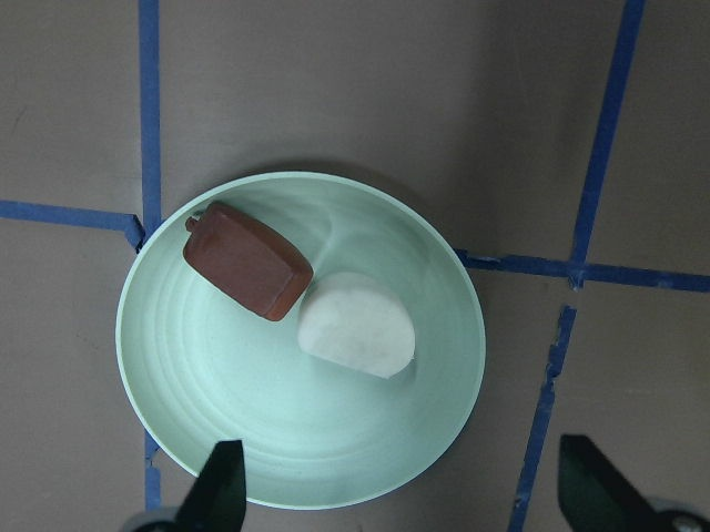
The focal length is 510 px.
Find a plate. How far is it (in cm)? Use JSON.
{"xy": [334, 435], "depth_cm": 31.4}
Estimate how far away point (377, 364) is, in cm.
26.1
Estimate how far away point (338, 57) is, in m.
0.258
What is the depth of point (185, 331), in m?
0.295
